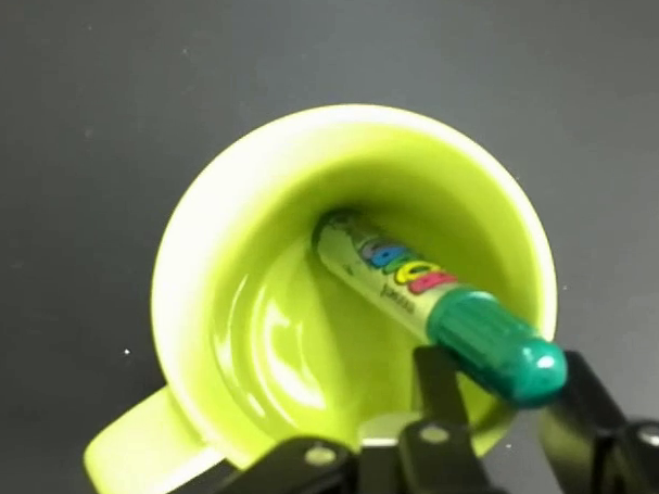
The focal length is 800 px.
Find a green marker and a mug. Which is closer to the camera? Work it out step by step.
Green marker: pixel (447, 312), depth ~ 16.9 cm
Mug: pixel (283, 355), depth ~ 24.0 cm
Depths: 16.9 < 24.0
Answer: green marker
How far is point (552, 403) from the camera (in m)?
0.159
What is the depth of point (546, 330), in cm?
18.1
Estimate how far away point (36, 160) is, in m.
0.273
